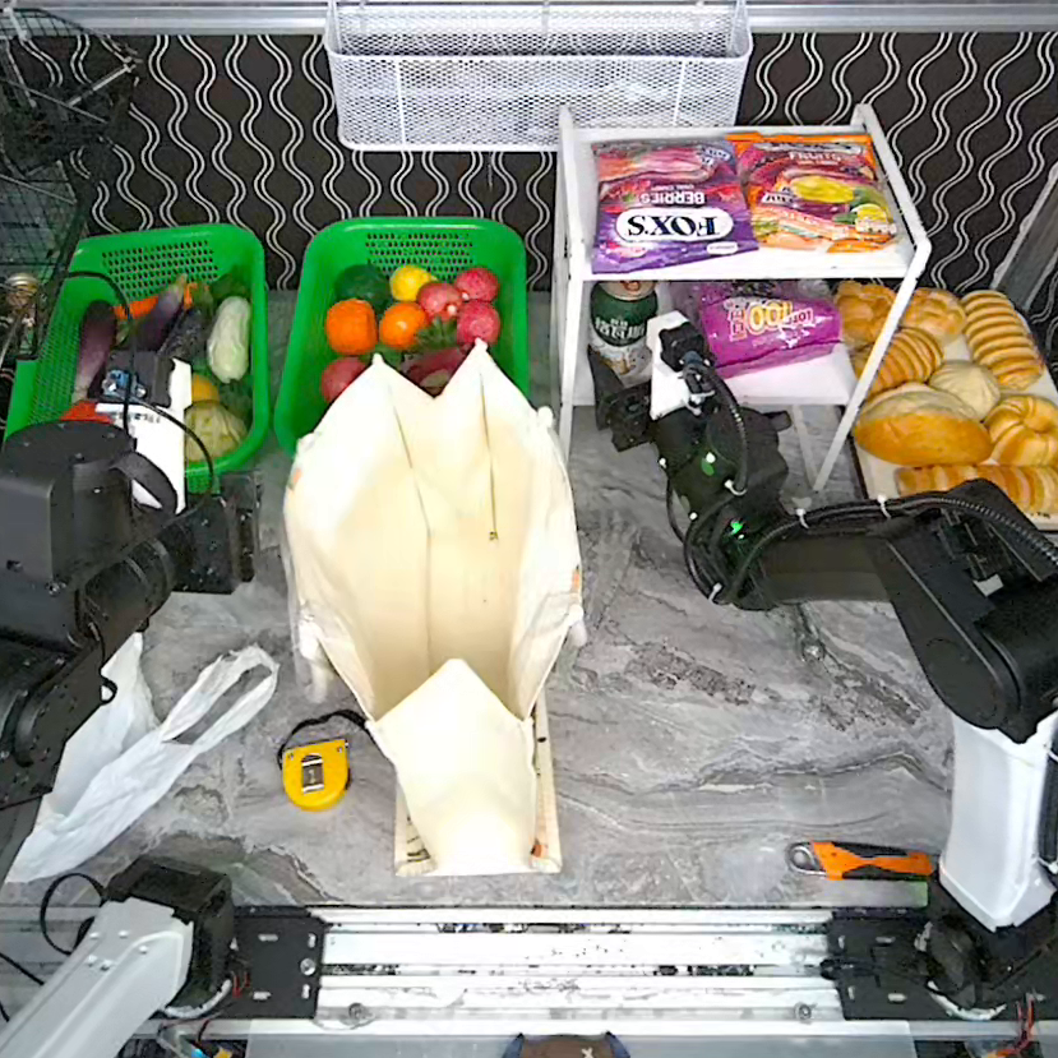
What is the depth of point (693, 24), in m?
0.939
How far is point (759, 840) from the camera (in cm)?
82.5
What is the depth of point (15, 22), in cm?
93.1
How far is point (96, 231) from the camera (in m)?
1.191
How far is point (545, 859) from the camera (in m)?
0.806
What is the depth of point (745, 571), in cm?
74.8
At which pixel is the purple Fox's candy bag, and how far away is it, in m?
(651, 202), 0.795 m
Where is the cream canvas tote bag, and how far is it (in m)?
(430, 549), 0.989 m
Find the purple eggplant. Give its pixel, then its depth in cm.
(101, 326), 116.3 cm
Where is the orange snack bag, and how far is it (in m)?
(826, 194), 0.800 m
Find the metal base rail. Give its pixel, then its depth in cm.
(262, 966), 75.5 cm
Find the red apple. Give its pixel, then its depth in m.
(476, 319), 1.140 m
